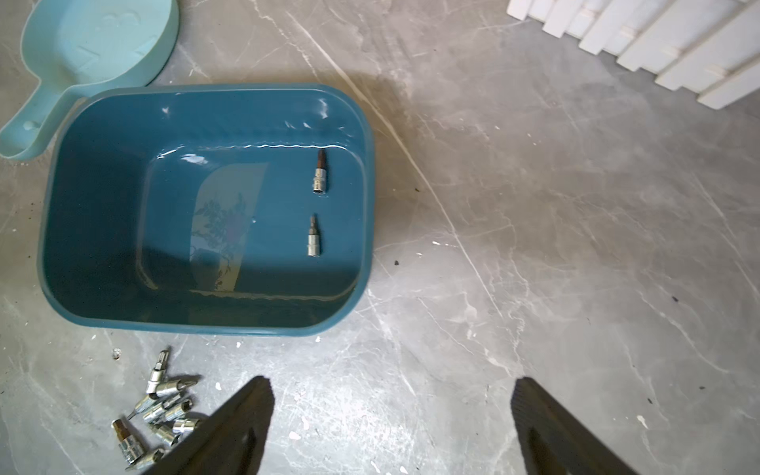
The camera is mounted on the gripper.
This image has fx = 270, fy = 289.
**Question:** to point at the light blue dustpan how must the gripper move in left right and up down
Report lengths in cm. Number only. Count right and up as positive.
**Answer:** (-31.3, 13.0)

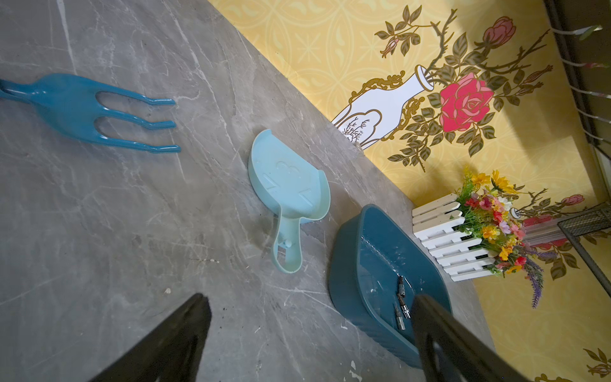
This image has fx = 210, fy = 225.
**Question:** to point at the blue garden fork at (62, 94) how must the gripper move in left right and up down
Report lengths in cm. Number only. Count right and up as positive.
**Answer:** (-20.8, 7.1)

